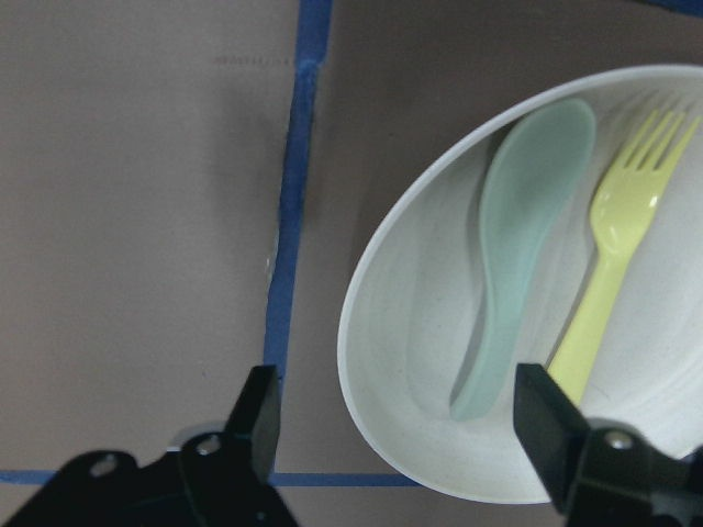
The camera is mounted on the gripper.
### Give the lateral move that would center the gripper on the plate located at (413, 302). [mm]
right by 10 millimeters

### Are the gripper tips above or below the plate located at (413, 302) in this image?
below

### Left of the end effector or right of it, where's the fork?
right

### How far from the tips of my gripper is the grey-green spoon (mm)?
98 millimeters

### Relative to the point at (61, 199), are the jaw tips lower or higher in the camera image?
lower

